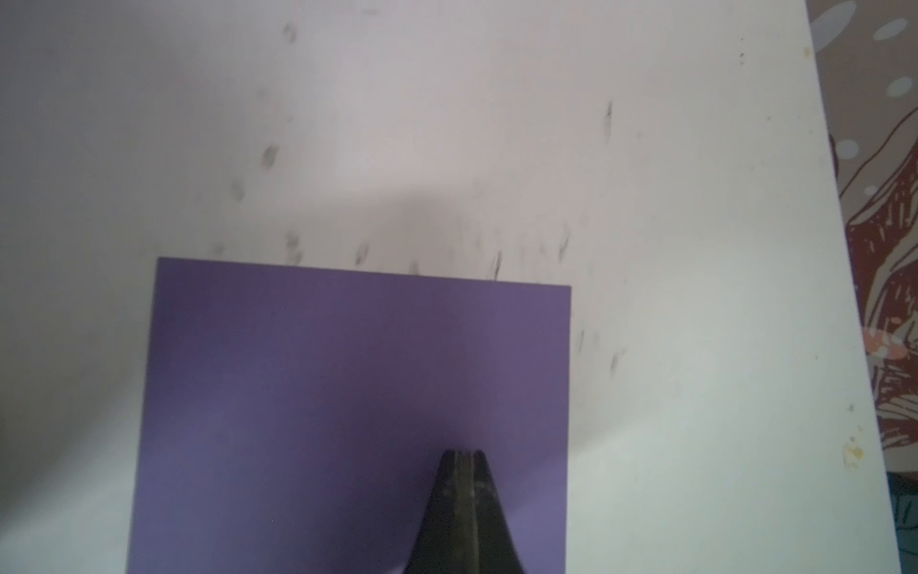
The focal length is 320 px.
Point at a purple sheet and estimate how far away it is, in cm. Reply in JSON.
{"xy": [347, 397], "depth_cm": 8.3}
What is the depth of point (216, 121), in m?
0.08
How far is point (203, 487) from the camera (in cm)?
7.4
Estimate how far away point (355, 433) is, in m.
0.08
